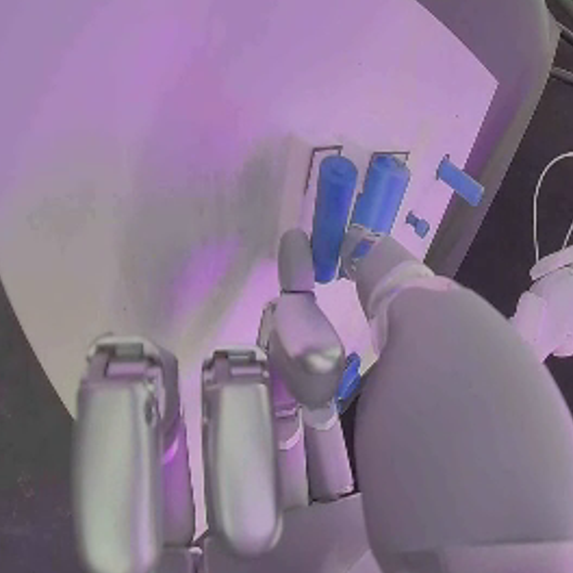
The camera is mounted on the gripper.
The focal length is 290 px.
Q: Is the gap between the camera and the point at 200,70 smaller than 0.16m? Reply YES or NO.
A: YES
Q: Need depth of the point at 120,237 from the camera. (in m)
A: In camera coordinates, the point at 120,237 has a depth of 0.091m.
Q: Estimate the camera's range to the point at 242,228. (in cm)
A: The point at 242,228 lies at roughly 12.6cm from the camera.
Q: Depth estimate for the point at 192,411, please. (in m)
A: The point at 192,411 sits 0.162m from the camera.
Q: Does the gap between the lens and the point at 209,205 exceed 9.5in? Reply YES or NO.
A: NO
